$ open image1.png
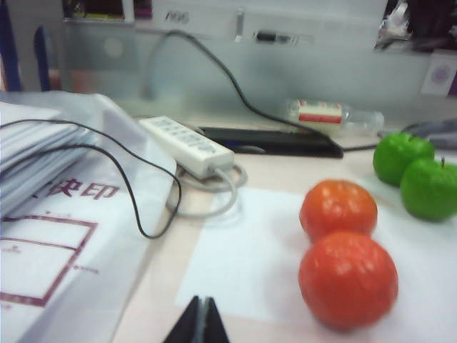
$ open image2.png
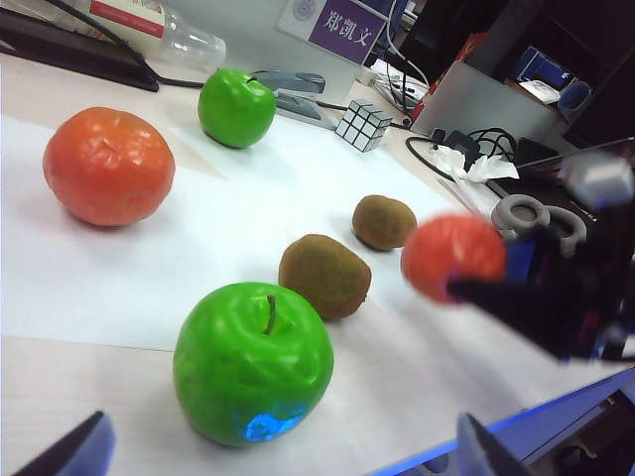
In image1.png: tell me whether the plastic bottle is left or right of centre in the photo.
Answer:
right
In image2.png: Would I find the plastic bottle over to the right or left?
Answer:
left
